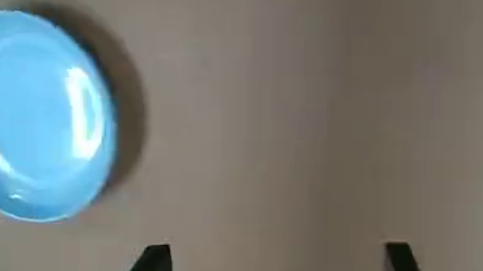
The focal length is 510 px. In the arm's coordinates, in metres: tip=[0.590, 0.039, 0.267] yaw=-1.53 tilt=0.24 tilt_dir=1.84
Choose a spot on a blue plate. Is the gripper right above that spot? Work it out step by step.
Blue plate: pixel (24, 113)
Where the gripper would land: (374, 92)
Gap right in the picture ~ -0.344 m
Gap up in the picture ~ -0.033 m
Picture right, in the arm's axes = (cos(yaw), sin(yaw)) = (cos(-1.53), sin(-1.53)) = (0.041, -0.999)
Picture up, in the arm's axes = (-sin(yaw), cos(yaw)) = (0.999, 0.041)
Move = gap right * picture right + gap up * picture up = -0.344 * (0.041, -0.999) + (-0.033) * (0.999, 0.041) = (-0.047, 0.342) m
New position = tip + move = (0.590, 0.039) + (-0.047, 0.342) = (0.543, 0.381) m
Length of the move = sqrt((-0.047)**2 + 0.342**2) = 0.345 m
Lined up (within 0.02 m)? 0.345 >= 0.02, so no
